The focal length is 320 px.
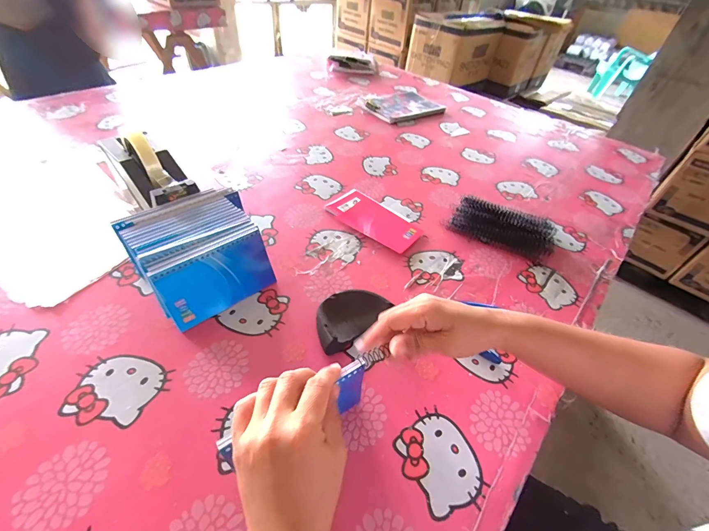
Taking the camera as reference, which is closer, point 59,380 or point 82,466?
point 82,466

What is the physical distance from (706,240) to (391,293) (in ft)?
5.951

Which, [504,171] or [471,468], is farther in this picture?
[504,171]

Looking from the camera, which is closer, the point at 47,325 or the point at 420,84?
the point at 47,325

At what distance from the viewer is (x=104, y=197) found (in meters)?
0.532

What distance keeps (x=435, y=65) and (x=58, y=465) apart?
2207mm

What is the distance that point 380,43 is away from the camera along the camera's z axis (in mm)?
2134

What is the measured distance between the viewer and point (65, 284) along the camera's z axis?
414mm

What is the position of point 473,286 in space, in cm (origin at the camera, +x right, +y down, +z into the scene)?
(17.6, 3.1, 47.9)

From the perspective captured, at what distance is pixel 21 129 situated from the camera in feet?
2.266

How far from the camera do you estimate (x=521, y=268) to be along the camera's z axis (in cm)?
51.6

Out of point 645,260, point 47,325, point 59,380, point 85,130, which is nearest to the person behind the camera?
point 59,380

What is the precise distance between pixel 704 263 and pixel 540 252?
1614mm

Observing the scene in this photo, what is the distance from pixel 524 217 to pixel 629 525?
3.985ft

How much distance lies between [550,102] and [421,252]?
2367mm

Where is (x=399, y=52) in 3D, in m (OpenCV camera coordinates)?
(0.288, -1.372, 2.085)

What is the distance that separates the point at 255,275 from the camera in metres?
0.426

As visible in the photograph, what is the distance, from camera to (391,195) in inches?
24.69

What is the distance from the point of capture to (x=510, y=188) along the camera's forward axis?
682 mm

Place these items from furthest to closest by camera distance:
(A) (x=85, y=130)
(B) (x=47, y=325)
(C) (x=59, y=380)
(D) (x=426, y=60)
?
(D) (x=426, y=60) → (A) (x=85, y=130) → (B) (x=47, y=325) → (C) (x=59, y=380)

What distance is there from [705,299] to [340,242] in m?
1.990

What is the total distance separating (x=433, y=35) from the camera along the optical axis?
179.7 centimetres

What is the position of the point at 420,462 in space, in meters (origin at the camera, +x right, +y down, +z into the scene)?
(0.064, 0.191, 0.315)
